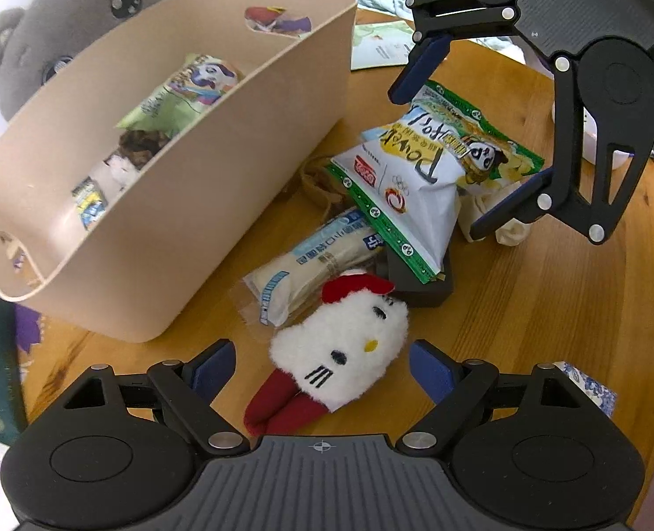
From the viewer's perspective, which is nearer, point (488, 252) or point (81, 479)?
point (81, 479)

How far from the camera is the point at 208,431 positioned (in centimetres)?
6.3

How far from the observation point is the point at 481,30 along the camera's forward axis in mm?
125

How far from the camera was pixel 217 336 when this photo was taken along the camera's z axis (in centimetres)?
20.4

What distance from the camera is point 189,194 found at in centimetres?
14.5

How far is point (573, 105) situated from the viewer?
0.09m

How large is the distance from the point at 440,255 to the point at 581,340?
146 millimetres

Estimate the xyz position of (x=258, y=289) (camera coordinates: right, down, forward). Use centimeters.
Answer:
(-4.4, 1.5, 20.7)

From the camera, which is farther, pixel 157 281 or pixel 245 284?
pixel 245 284

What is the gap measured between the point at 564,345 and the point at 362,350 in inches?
6.43

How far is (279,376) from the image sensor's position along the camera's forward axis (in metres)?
0.17

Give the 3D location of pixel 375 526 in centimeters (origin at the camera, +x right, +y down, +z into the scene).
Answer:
(0.8, 4.0, 3.9)

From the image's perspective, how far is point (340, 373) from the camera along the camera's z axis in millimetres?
150

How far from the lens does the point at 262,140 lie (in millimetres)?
175

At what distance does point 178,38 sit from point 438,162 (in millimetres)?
289

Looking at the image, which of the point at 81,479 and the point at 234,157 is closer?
the point at 81,479

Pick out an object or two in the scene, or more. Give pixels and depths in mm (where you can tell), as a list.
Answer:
- beige bin (218, 189): 164 mm
- clear-wrapped white bar (310, 264)
- booklet (377, 43): 344 mm
- dark flat block (417, 281): 183 mm
- small blue-white packet (588, 382): 161 mm

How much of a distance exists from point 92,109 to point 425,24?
0.28m
